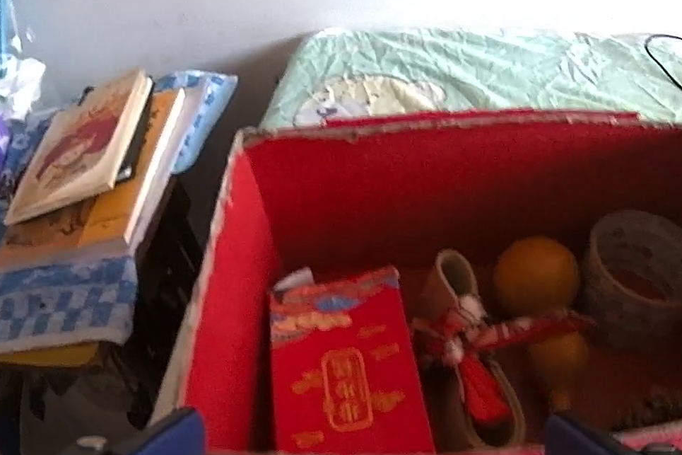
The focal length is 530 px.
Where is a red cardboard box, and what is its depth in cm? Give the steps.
Position in the image: (342, 357)
Edges: (272, 388), (414, 358)
Apparent size = √((414 - 272)² + (388 - 358)²) = 145 px
Real size ≈ 7.1 cm
Depth = focal length · real size / apparent size = 530 · 7.1 / 145 = 26.0 cm
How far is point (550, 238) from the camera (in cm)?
30.9
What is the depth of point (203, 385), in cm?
19.1
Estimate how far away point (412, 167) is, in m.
0.269
